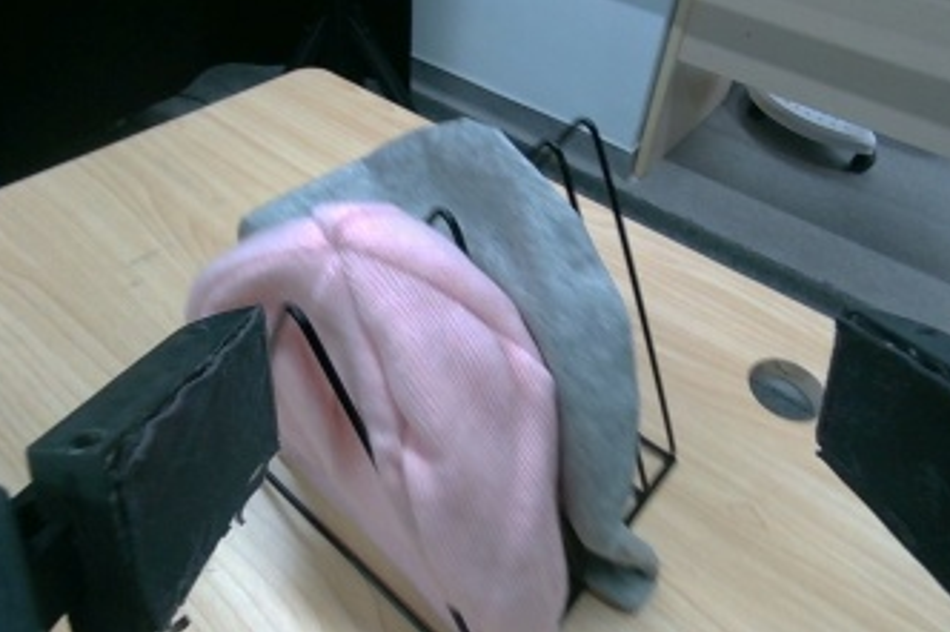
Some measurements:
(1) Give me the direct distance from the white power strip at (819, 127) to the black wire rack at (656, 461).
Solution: 1.590 metres.
